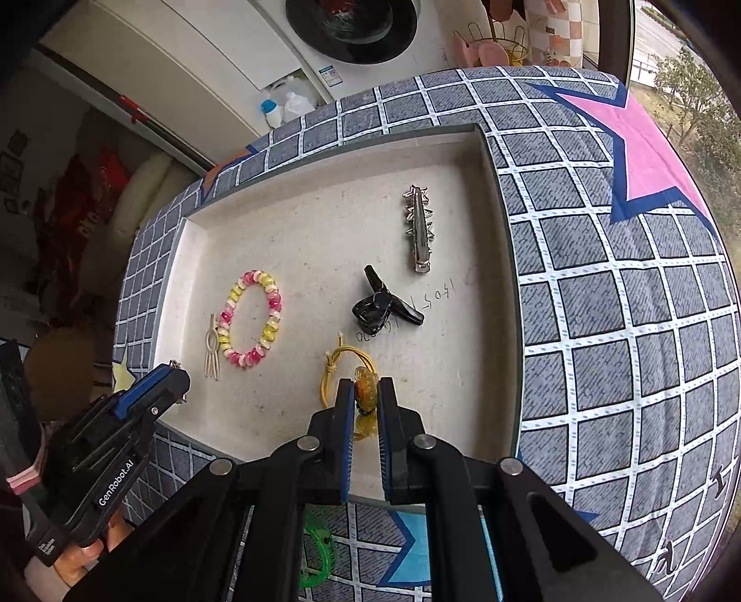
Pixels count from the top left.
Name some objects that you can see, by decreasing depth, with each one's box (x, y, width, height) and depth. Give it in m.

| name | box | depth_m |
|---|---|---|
| white plastic bottle | [261, 99, 22, 30] | 0.943 |
| white plastic bottle | [283, 91, 31, 32] | 0.927 |
| white shallow box | [154, 130, 367, 331] | 0.201 |
| silver metal hair clip | [403, 185, 31, 88] | 0.157 |
| black hair clip | [352, 265, 72, 70] | 0.148 |

